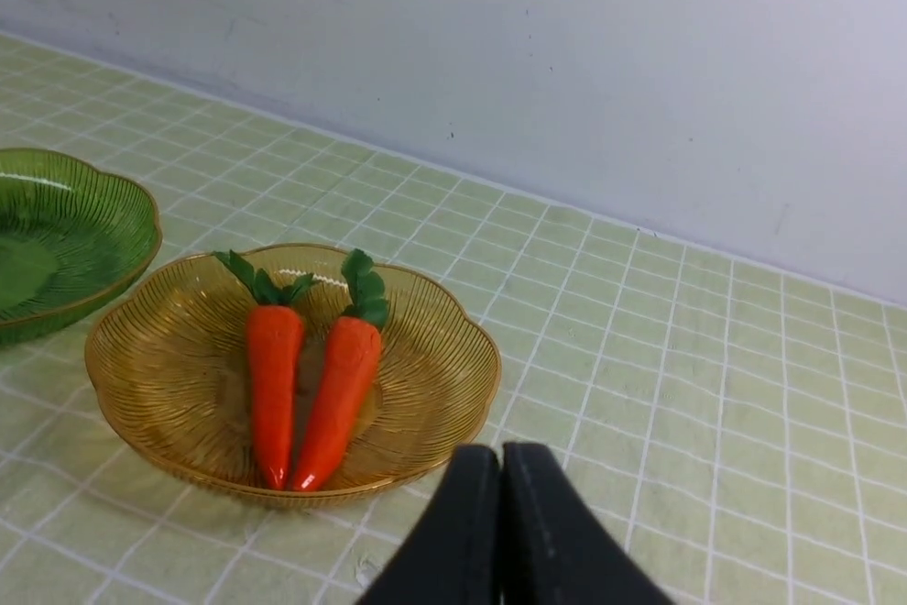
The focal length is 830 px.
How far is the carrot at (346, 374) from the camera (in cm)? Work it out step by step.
Physical size ≈ 3.3 cm
Opposite edges: (323, 369), (373, 381)
Apparent size = √((373 − 323)² + (381 − 369)²) = 51 px
Depth = focal length × physical size / apparent size = 830 × 3.3 / 51 = 53.7 cm
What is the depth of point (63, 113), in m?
0.84
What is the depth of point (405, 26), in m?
0.84
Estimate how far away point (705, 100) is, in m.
0.78
